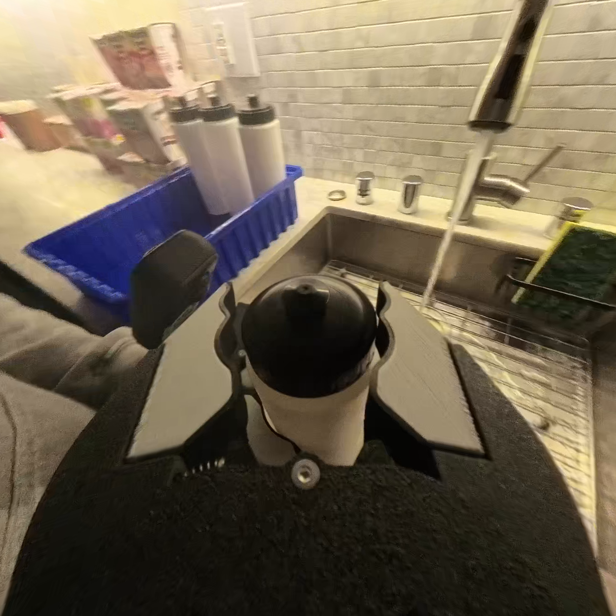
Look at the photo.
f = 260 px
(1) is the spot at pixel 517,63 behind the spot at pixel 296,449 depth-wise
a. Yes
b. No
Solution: a. Yes
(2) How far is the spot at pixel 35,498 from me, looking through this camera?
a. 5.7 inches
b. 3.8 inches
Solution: b. 3.8 inches
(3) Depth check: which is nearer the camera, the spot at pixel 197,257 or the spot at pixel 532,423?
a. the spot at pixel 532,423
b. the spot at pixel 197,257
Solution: b. the spot at pixel 197,257
